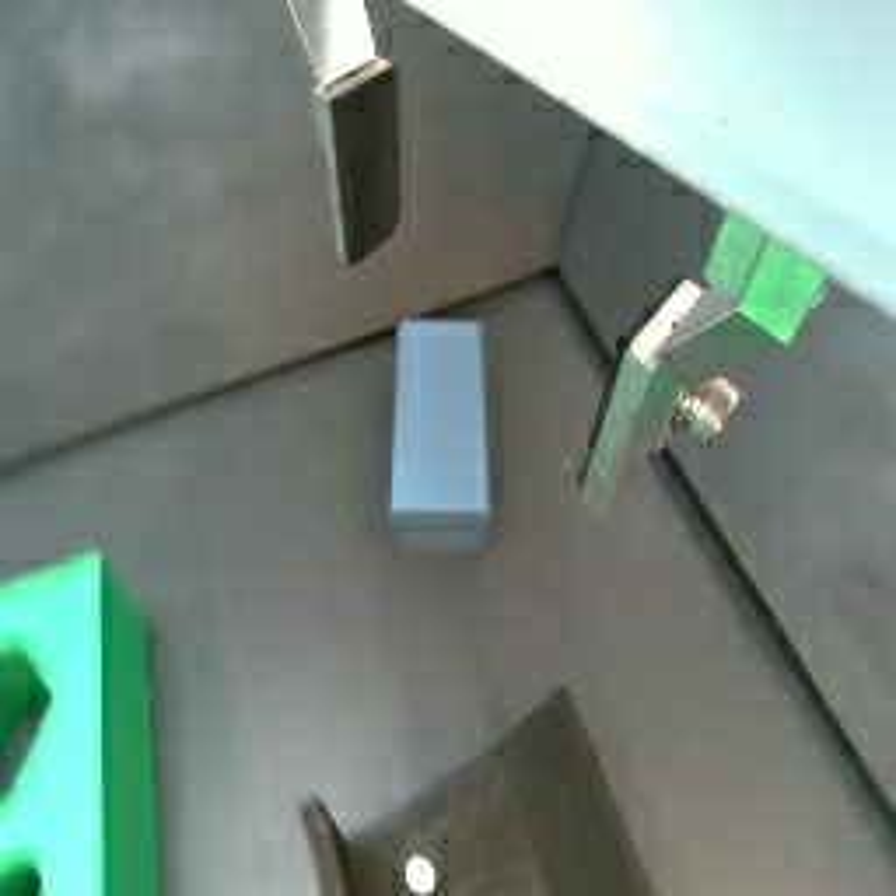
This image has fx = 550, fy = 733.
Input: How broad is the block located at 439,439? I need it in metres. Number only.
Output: 0.048
